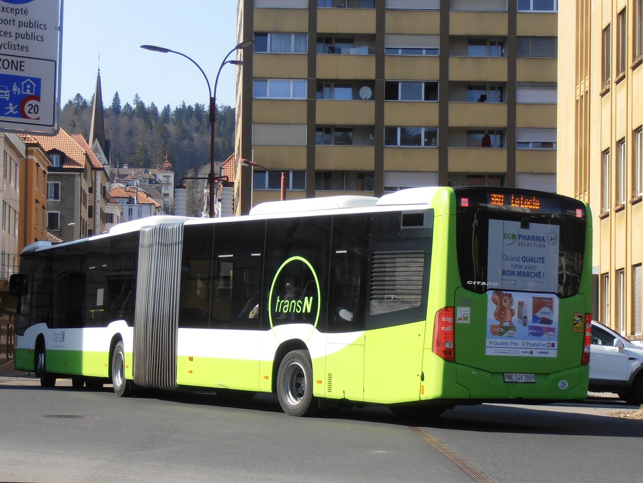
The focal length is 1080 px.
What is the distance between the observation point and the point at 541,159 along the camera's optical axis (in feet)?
196

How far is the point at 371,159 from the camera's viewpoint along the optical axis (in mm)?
59188

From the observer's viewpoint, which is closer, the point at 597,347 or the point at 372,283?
the point at 372,283

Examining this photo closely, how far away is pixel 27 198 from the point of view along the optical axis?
75.1m

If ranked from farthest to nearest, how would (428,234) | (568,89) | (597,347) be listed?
1. (568,89)
2. (597,347)
3. (428,234)

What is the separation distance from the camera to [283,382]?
16094 mm

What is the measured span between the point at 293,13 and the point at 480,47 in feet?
34.9

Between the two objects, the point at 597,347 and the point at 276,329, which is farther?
the point at 597,347

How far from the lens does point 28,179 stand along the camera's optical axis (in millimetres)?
74745

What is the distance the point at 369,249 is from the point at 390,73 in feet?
150

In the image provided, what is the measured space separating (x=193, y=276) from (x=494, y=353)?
261 inches

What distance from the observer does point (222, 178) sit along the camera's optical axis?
32.3 m

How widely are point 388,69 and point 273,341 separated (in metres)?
44.6

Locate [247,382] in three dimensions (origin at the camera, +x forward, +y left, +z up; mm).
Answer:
(16922, 1156, -2209)

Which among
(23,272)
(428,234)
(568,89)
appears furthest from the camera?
(568,89)

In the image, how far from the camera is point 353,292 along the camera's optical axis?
15.0 meters

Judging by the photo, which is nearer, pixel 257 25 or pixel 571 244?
pixel 571 244

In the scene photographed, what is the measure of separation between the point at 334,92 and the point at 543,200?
45821mm

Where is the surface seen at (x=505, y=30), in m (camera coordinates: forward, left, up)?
(59.57, -10.13, 11.60)

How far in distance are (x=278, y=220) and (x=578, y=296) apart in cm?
476

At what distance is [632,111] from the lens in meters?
29.1

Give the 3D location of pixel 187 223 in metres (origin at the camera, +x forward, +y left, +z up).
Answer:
(19.28, 2.40, 0.32)

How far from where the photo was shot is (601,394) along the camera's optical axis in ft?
85.3
